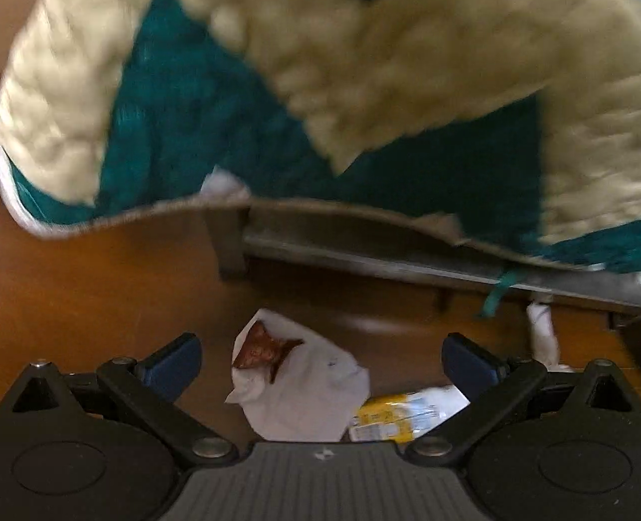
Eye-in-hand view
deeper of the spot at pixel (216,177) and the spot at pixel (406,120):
The spot at pixel (216,177)
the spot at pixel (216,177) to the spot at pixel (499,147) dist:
143 mm
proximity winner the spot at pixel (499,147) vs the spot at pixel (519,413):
The spot at pixel (519,413)
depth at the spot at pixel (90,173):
151 mm
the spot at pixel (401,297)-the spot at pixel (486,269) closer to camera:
The spot at pixel (486,269)
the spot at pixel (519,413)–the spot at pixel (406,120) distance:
124 mm
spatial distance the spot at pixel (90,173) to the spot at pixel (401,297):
356 mm
